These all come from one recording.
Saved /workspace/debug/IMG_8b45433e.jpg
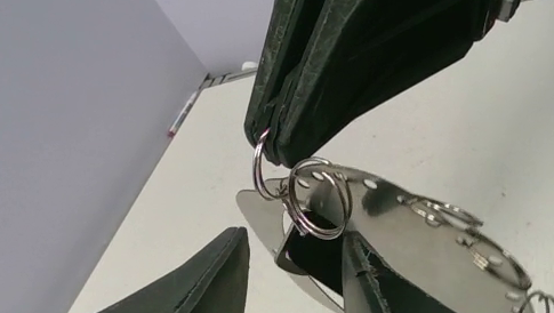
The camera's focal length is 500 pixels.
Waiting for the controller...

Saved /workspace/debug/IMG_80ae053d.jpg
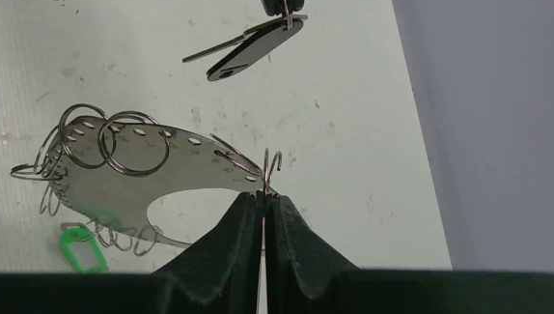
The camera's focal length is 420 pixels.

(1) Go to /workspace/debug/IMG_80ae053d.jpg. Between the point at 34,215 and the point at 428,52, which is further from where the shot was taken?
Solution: point at 428,52
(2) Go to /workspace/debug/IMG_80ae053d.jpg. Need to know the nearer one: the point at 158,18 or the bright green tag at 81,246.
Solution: bright green tag at 81,246
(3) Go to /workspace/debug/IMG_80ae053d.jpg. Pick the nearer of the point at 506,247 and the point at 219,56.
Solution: point at 219,56
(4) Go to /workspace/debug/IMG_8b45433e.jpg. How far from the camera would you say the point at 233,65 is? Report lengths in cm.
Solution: 103.3
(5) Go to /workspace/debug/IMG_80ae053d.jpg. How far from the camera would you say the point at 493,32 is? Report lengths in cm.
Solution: 68.9
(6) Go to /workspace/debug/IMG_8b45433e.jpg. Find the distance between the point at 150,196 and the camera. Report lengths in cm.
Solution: 81.6
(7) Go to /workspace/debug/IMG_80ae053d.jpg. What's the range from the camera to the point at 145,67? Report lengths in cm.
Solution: 38.0
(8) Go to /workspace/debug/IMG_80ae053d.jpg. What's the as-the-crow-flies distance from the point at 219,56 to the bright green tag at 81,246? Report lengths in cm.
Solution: 23.6
